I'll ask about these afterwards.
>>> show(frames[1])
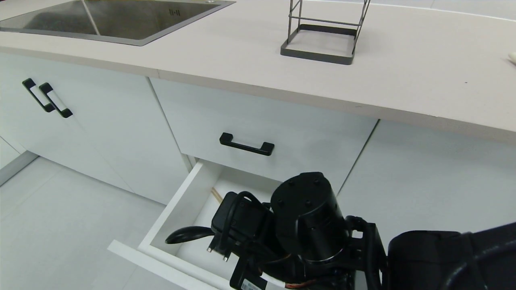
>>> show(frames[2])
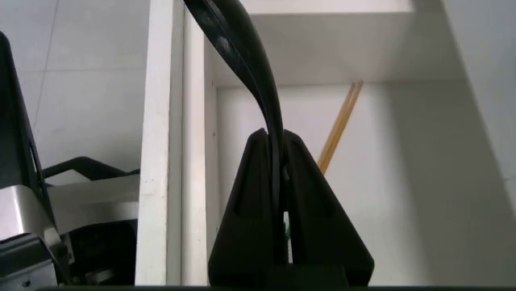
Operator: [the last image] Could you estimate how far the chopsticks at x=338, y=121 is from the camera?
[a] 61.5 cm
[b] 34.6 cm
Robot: [b]
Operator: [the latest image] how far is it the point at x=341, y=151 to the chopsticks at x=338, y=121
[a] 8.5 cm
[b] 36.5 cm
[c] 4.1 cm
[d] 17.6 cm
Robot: [c]
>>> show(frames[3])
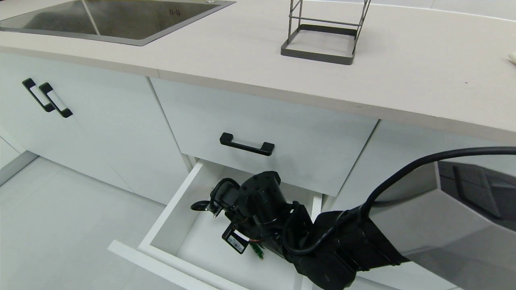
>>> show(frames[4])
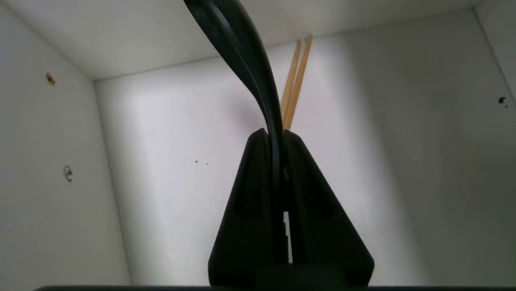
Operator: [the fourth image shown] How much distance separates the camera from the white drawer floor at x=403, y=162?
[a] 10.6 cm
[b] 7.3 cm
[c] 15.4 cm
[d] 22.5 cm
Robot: [d]
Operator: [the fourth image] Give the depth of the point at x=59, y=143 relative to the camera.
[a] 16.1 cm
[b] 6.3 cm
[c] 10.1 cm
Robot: [a]
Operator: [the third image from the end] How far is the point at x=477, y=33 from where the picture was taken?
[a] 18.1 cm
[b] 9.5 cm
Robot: [a]
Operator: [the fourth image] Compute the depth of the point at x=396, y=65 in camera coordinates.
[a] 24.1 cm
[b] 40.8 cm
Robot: [a]
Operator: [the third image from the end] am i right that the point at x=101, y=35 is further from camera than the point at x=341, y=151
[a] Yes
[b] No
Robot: [a]
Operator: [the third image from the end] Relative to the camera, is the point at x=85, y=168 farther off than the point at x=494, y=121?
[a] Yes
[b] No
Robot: [a]
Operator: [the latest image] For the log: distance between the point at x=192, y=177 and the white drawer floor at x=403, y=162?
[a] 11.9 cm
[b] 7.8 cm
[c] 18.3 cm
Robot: [c]
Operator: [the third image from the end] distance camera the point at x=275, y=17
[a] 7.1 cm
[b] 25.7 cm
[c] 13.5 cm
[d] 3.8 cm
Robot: [b]
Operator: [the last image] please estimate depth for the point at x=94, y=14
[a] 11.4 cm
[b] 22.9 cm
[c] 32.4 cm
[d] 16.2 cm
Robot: [d]
